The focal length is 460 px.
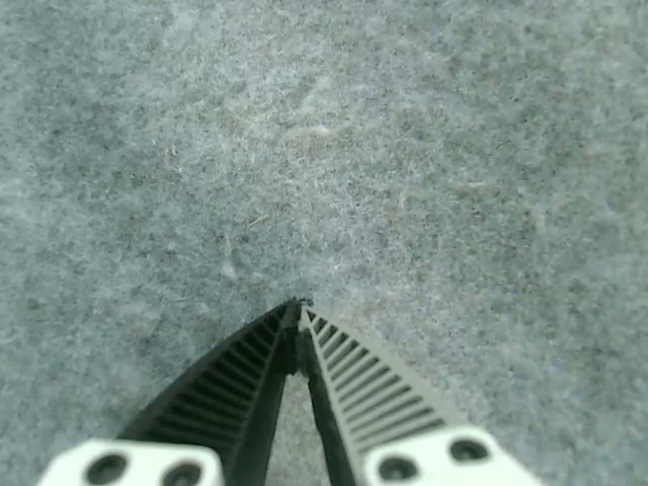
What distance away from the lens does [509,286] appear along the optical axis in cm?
13.6

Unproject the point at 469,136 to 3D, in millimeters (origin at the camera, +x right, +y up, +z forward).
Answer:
(45, 32, 141)

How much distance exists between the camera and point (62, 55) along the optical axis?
0.145 m

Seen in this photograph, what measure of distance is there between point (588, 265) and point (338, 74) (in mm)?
95

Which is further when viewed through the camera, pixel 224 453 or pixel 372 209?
pixel 372 209

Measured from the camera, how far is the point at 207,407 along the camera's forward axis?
86mm

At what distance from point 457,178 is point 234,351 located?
3.28 inches

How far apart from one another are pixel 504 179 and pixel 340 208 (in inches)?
1.99

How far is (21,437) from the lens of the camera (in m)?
0.132

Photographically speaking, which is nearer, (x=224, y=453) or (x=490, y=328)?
(x=224, y=453)

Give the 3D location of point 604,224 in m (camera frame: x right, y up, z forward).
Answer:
(0.084, 0.005, 0.137)

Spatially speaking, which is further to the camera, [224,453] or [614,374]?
[614,374]

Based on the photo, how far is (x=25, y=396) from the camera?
0.133m

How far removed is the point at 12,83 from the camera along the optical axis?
144 mm

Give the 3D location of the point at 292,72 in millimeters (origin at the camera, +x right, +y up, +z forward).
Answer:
(-10, 53, 144)

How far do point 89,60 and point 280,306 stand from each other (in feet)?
0.325

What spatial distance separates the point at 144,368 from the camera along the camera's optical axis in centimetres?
13.4

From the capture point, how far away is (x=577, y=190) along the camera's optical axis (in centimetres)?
13.9

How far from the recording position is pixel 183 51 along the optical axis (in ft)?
0.475

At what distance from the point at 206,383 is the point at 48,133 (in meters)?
0.101

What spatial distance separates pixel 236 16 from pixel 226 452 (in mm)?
128
